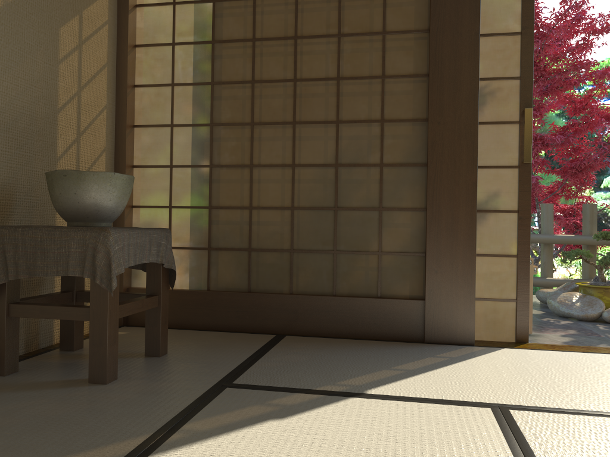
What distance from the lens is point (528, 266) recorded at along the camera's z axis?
2.94 meters

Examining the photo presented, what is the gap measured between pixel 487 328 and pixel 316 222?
1142 millimetres

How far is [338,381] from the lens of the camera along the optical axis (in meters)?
2.08

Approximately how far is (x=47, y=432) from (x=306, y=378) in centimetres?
96

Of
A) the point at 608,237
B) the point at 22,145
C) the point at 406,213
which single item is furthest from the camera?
the point at 608,237

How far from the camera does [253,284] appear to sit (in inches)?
123

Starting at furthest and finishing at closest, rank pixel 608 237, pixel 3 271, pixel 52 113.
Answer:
pixel 608 237 → pixel 52 113 → pixel 3 271

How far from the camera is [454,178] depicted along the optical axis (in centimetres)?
283

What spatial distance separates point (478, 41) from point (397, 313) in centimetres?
153

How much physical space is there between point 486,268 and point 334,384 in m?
1.36

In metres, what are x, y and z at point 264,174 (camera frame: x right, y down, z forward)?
(-0.24, -0.32, 3.12)

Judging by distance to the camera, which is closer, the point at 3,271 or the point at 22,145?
the point at 3,271

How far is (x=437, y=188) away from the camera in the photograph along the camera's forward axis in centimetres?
285

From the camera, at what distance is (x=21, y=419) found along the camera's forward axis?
1.61 metres

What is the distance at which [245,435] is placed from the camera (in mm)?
1522

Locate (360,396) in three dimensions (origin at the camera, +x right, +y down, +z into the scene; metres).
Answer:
(0.20, 0.61, 1.91)

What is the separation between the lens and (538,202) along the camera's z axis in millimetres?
5854

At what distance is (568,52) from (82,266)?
494 centimetres

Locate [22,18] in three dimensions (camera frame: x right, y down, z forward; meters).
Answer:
(-1.30, -0.96, 2.42)

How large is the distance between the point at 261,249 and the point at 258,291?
0.82ft

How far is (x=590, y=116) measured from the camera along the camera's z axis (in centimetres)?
587

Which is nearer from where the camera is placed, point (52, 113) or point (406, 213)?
point (52, 113)
